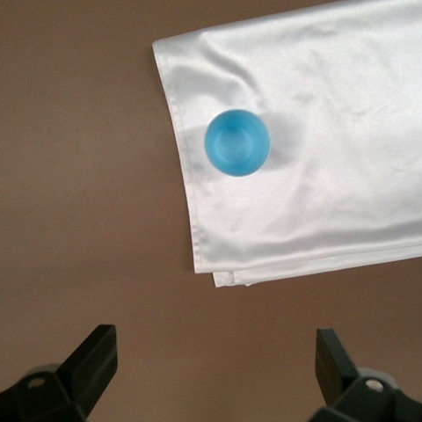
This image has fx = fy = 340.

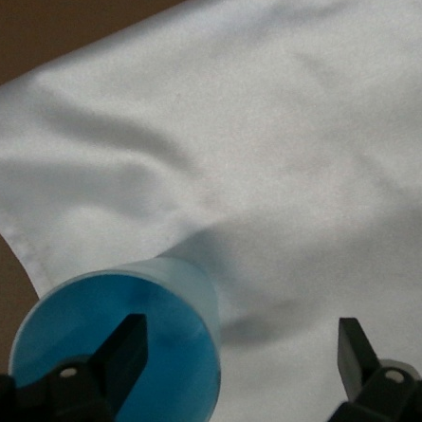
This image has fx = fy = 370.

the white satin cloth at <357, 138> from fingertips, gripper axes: right by 6.1cm, then up by 9.2cm, then forward by 4.6cm
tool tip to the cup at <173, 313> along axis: 5.0cm
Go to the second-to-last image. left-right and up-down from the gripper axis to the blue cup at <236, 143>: right by 0.7cm, then up by 12.1cm
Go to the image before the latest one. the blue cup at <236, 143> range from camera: 37.7cm
